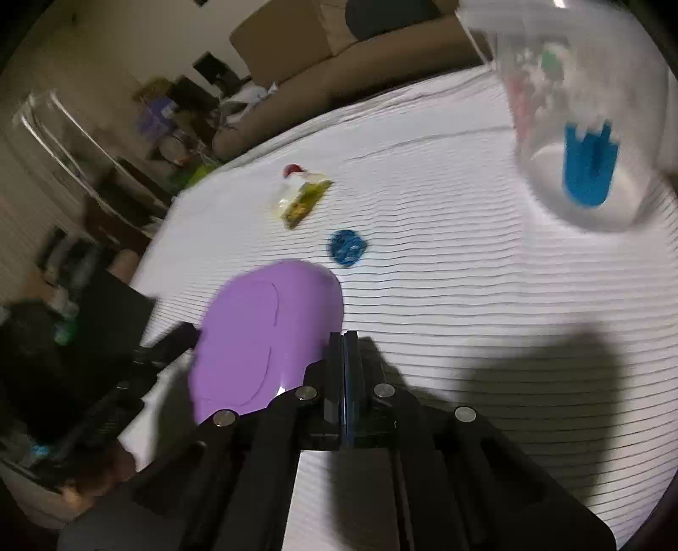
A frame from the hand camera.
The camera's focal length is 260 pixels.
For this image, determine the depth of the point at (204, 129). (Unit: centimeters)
It's roughly 98.7 centimeters from the lens.

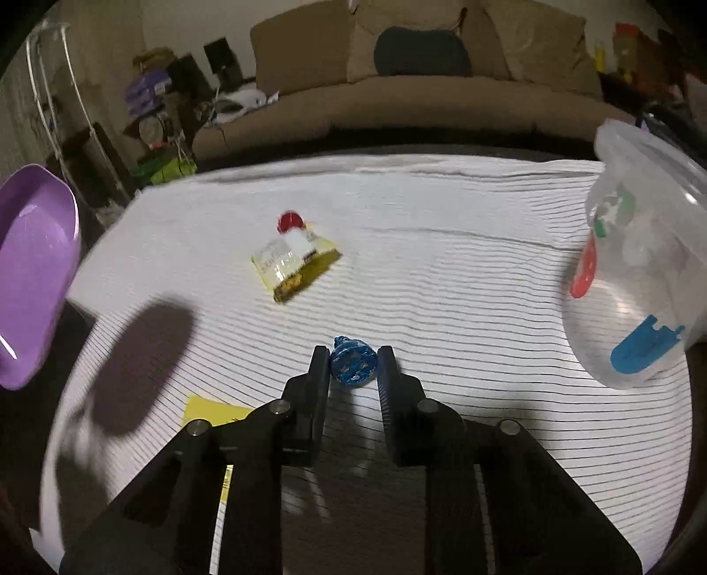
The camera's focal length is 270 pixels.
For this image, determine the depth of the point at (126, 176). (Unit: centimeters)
It's roughly 97.2 centimeters from the lens.

